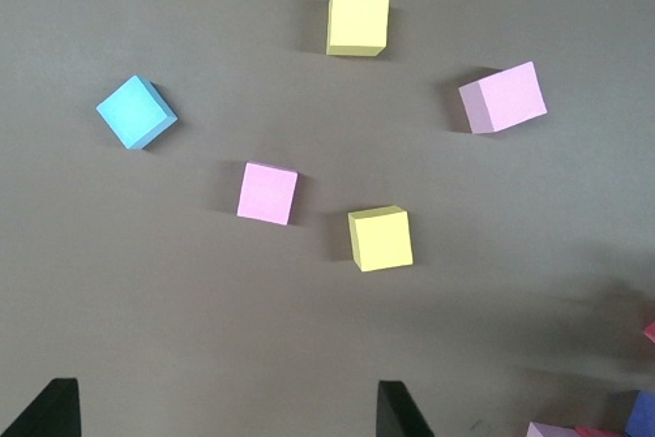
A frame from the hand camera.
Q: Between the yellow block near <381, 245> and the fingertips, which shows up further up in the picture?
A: the yellow block near <381, 245>
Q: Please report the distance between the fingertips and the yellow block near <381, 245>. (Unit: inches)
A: 17.6
